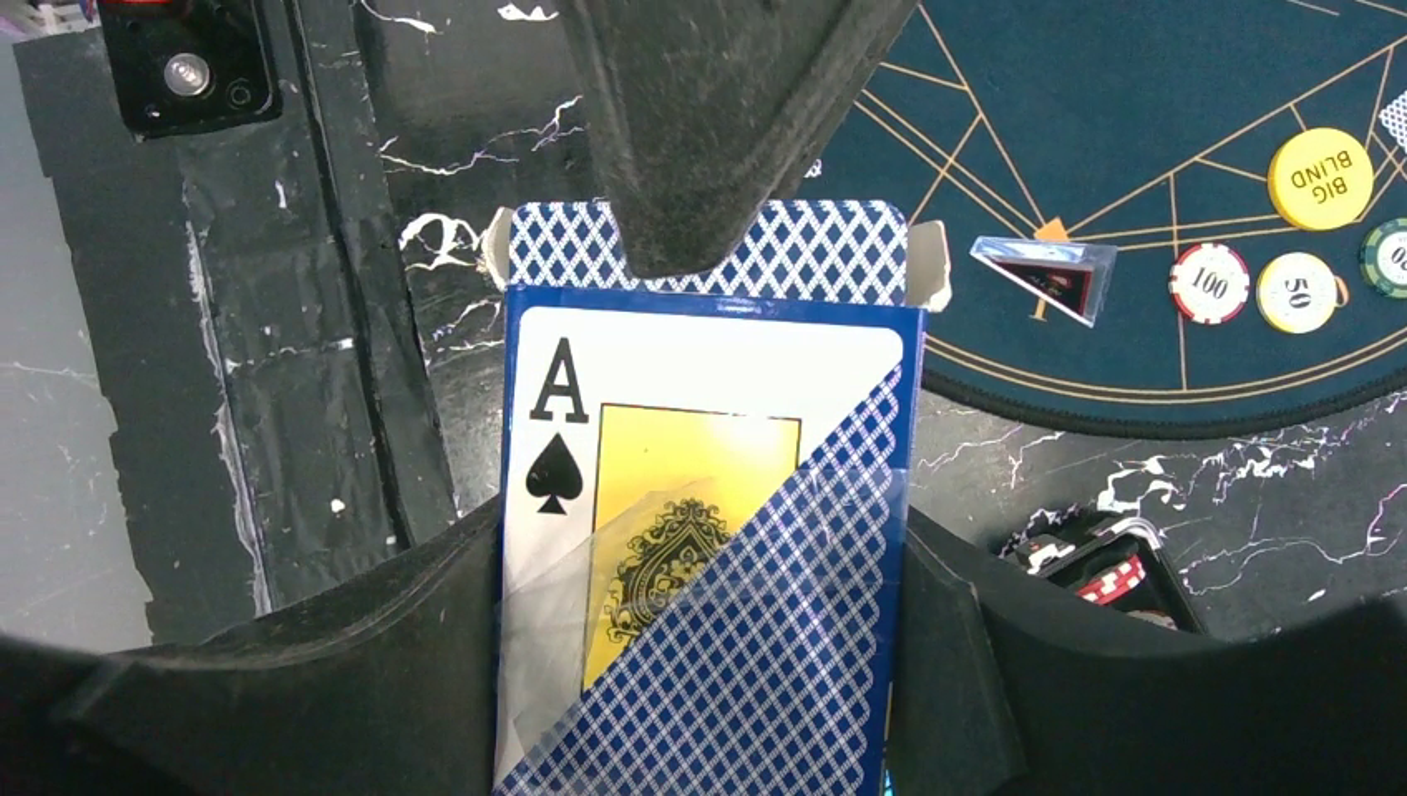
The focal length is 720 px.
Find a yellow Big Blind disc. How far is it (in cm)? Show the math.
Position in the image: (1321, 169)
Endpoints: (1320, 128), (1320, 229)
Span in pixels = 229 - 128 = 101 px
Real span ≈ 5.1 cm
Depth = focal length × real span / span in pixels = 720 × 5.1 / 101 = 36.4 cm
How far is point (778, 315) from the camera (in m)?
0.109
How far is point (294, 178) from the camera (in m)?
0.345
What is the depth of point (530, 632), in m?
0.112
